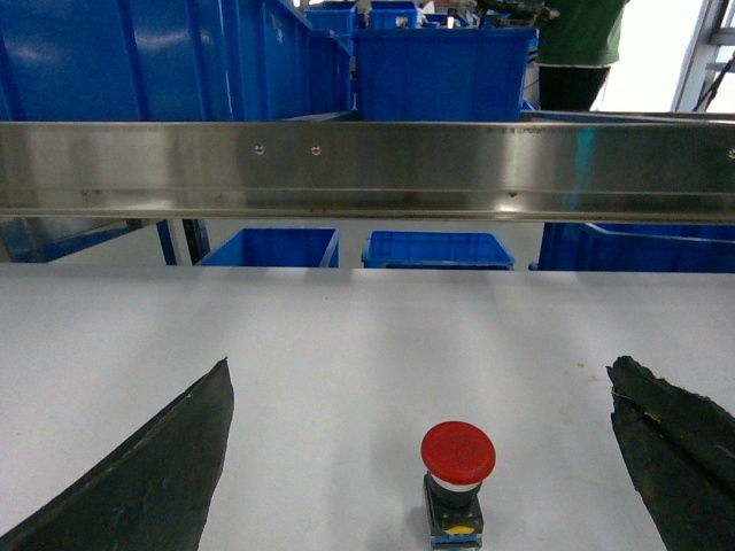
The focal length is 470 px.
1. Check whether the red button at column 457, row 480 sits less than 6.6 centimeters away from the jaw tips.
No.
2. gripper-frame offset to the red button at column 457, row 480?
3.0 centimeters to the right / 12.6 centimeters down / 7.2 centimeters forward.
